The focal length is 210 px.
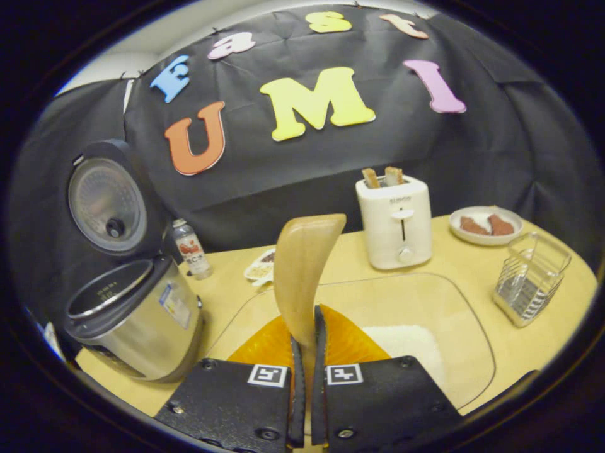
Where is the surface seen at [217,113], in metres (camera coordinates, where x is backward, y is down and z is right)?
(-0.596, -0.483, -0.318)

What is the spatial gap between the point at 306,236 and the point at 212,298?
17.03 inches

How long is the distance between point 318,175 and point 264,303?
0.466 meters

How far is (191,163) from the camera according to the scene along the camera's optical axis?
2.127ft

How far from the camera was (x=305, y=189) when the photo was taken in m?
0.647

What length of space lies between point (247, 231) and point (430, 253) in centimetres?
58.3

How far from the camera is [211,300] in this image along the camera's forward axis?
0.406 meters

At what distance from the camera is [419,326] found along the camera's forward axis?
204 millimetres

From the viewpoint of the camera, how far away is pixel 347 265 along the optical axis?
0.423m

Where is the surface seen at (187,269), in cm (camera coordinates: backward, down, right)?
(-61.4, 17.1, -40.7)

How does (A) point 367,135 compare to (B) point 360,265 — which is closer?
(B) point 360,265

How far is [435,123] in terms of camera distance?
483 millimetres

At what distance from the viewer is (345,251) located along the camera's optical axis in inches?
19.27

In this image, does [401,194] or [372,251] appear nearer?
[401,194]

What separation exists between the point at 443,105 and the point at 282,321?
82.0cm

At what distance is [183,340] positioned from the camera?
207 millimetres

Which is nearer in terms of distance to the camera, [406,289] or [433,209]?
[406,289]

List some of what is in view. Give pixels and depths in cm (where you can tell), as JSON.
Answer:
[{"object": "small bottle", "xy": [190, 248], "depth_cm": 48.1}, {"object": "white toaster", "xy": [397, 220], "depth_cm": 30.6}, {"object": "wire chopstick holder", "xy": [529, 277]}, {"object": "glass dish", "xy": [466, 314]}, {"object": "wooden spoon", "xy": [302, 277], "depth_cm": 8.7}, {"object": "cooker", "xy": [132, 314]}]
